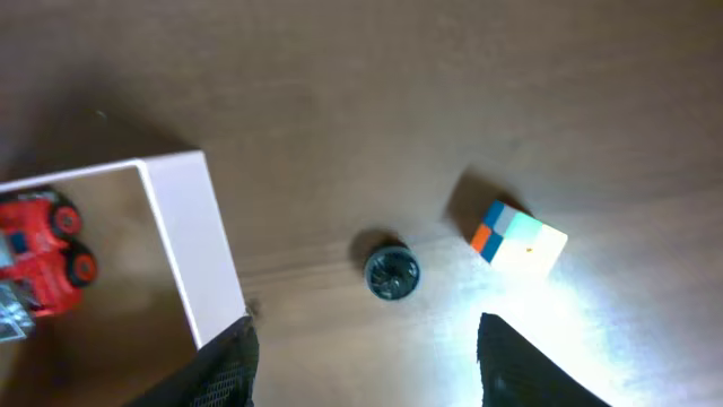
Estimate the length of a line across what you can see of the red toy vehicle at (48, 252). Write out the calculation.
Physical size ≈ 10.2 cm
Opposite edges: (48, 189), (48, 314)
Size in pixels = 314 - 189 = 125 px
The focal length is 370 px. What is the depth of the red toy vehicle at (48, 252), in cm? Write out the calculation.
Distance = focal length * physical size / size in pixels = 370 * 10.2 / 125 = 30.2 cm
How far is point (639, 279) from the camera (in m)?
0.369
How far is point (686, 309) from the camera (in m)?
0.379
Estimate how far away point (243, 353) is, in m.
0.084
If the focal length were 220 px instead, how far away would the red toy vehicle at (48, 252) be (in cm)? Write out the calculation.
Distance = focal length * physical size / size in pixels = 220 * 10.2 / 125 = 18.0 cm
